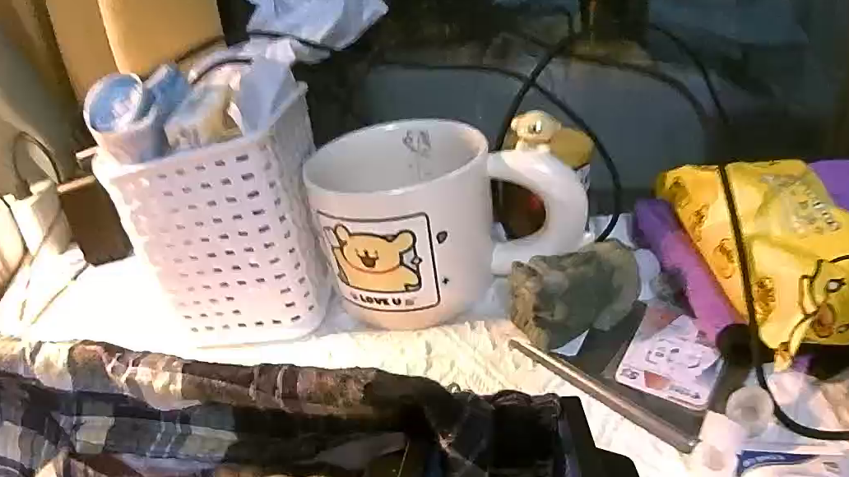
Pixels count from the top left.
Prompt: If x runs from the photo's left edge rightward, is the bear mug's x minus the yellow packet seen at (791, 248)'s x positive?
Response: no

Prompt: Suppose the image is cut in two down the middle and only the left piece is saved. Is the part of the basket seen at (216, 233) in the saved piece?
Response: yes

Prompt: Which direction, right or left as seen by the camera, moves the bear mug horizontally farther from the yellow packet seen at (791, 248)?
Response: left

